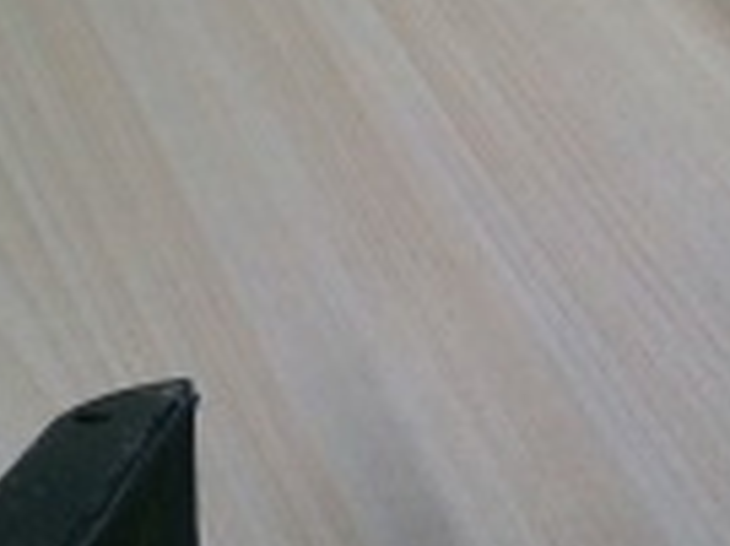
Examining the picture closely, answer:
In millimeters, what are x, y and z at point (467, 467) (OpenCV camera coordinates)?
(13, 25, 146)

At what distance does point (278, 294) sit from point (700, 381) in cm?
5.9

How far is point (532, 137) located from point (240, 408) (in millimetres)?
59

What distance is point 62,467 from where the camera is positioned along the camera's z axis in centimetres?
8.2

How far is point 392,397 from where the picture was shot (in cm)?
15.4

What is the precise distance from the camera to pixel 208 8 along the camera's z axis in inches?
7.89

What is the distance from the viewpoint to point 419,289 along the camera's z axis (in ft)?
0.53

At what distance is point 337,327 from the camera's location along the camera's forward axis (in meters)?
0.16

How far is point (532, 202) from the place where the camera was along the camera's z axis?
0.17m

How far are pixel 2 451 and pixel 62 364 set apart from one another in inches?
0.57

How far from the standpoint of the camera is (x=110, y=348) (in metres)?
0.17

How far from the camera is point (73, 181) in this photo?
18.4 centimetres

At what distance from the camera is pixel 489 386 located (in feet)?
0.50

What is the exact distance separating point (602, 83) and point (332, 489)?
2.96 inches

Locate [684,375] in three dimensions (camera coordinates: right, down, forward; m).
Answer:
(0.041, 0.013, 0.149)

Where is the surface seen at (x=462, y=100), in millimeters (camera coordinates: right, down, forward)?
(15, -26, 181)
